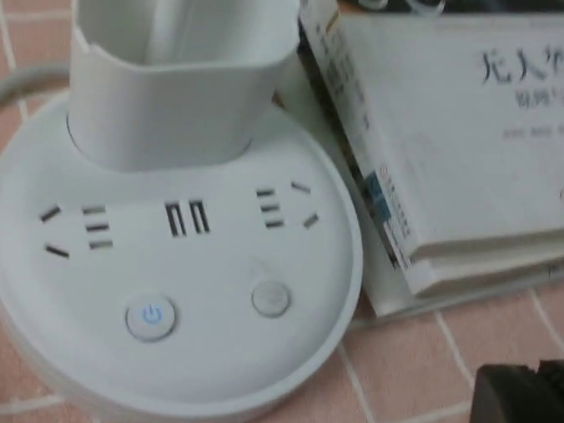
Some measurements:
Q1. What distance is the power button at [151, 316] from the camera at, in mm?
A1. 241 mm

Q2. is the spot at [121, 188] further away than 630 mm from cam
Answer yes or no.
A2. no

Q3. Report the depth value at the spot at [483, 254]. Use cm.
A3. 29.5 cm

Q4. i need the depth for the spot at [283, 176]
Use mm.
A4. 285 mm

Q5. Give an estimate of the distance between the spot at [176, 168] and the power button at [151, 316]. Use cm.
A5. 5.8 cm

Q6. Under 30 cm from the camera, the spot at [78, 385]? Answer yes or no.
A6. yes

